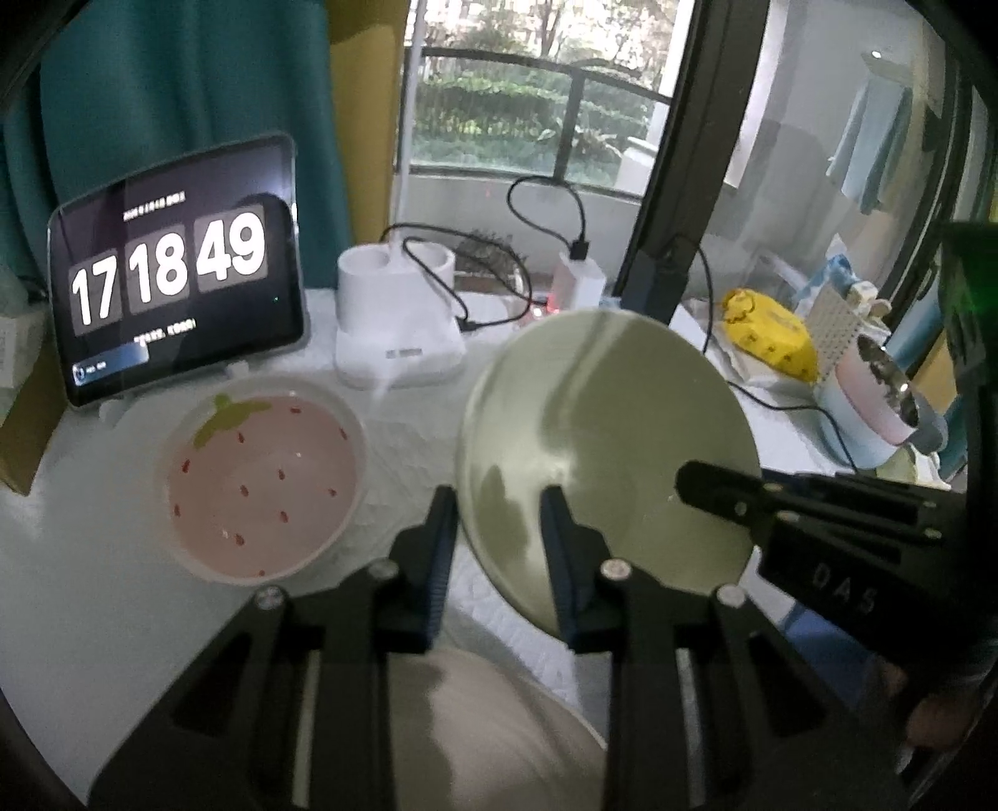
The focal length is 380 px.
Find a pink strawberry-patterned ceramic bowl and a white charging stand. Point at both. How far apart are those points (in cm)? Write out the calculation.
Pink strawberry-patterned ceramic bowl: pixel (266, 484), depth ≈ 19.7 cm
White charging stand: pixel (400, 312), depth ≈ 28.2 cm
Difference across the image ≈ 13.6 cm
Depth difference = 28.2 − 19.7 = 8.5 cm
Total distance = √(difference across the image² + depth difference²) = √(13.6² + 8.5²) = 16.0 cm
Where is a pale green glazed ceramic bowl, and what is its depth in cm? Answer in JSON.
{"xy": [602, 462], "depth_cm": 17.4}
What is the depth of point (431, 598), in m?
0.077
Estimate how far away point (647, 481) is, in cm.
16.6
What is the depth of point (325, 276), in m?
0.322
